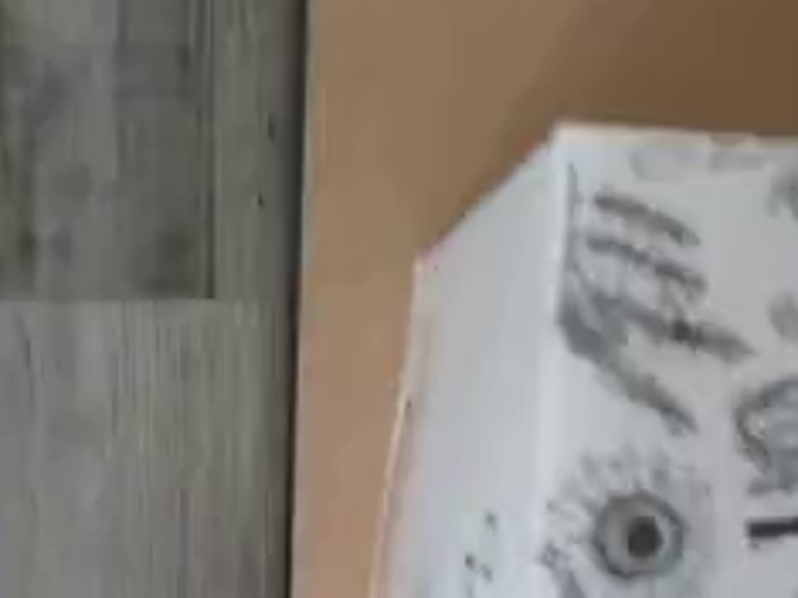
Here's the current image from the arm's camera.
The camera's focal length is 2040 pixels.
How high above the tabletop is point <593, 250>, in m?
0.182
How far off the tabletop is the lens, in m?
0.355
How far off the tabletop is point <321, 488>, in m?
0.000
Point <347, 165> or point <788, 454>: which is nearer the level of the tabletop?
point <347, 165>
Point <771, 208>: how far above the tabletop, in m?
0.183
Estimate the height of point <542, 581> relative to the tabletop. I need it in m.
0.181
